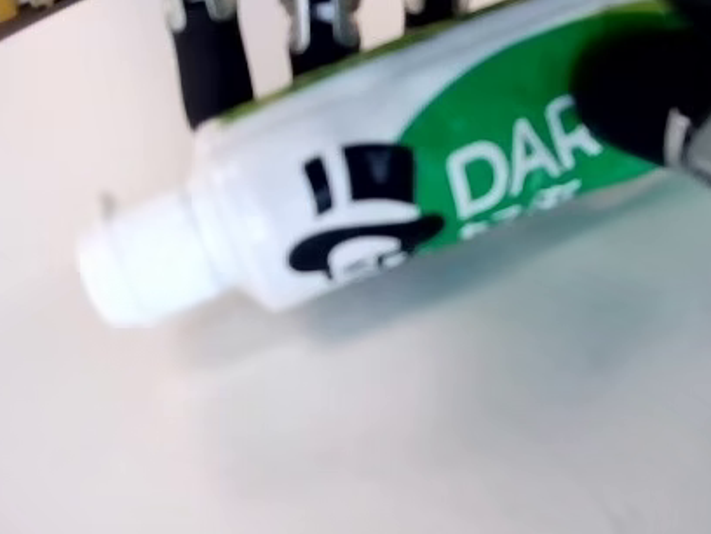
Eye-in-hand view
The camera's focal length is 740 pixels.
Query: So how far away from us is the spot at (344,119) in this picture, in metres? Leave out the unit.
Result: 0.131
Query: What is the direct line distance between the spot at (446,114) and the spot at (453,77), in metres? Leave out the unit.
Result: 0.007
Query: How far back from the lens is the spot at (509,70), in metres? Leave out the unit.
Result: 0.130
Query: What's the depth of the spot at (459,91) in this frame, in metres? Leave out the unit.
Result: 0.130
